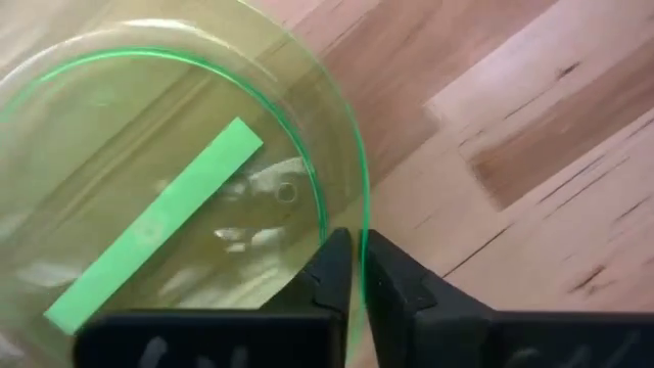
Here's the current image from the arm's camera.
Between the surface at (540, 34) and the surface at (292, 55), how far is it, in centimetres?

7.6

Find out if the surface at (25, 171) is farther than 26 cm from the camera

No.

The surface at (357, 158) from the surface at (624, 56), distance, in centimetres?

8.6

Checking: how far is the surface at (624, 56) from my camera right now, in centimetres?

9.9

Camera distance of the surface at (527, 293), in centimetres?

11.3

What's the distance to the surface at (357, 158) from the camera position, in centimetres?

11.0

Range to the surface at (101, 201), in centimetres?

11.8

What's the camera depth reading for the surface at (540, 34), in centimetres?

10.0

